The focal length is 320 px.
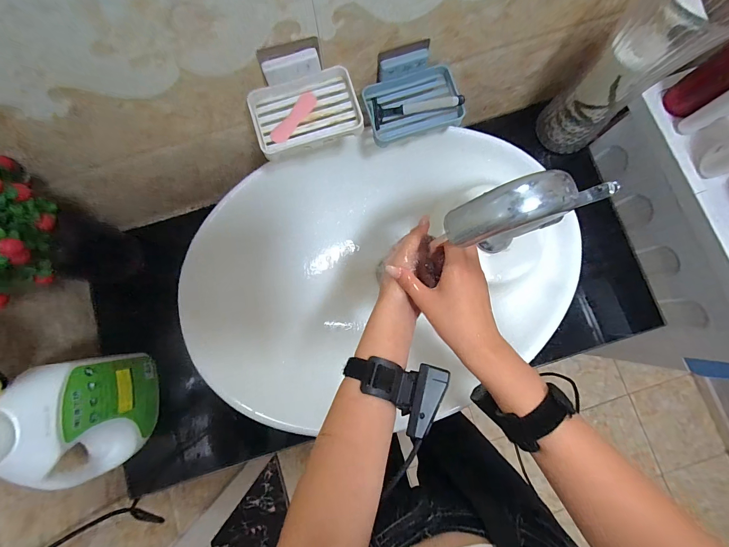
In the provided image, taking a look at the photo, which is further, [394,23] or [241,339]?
[241,339]

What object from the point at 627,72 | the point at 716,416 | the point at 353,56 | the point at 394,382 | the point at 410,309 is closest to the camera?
the point at 394,382

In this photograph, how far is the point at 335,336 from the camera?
56.6 cm

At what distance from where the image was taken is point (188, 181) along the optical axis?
55.0 cm

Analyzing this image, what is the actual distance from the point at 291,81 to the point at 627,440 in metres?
1.540

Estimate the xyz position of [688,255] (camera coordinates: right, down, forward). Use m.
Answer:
(0.524, -0.030, 0.522)

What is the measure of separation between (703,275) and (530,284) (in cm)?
30.4

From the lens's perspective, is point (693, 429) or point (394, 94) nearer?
point (394, 94)

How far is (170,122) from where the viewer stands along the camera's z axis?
16.02 inches

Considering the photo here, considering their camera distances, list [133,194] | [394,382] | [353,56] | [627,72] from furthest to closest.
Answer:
1. [133,194]
2. [627,72]
3. [353,56]
4. [394,382]

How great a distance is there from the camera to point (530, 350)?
448 mm

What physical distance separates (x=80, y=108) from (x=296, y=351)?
0.409m

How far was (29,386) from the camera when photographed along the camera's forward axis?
1.240 ft

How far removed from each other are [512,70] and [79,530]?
95.1 cm

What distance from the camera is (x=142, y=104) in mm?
370

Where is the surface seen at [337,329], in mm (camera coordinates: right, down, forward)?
(-48, 99, 572)

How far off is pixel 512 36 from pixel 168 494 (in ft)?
3.233

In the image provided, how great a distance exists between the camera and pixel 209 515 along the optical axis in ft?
2.386

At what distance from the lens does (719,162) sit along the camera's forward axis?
1.509ft

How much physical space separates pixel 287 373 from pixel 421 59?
493 millimetres

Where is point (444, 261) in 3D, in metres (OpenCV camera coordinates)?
(0.082, -0.012, 0.331)

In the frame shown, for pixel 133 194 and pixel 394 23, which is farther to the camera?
pixel 133 194

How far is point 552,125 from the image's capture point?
0.586 m
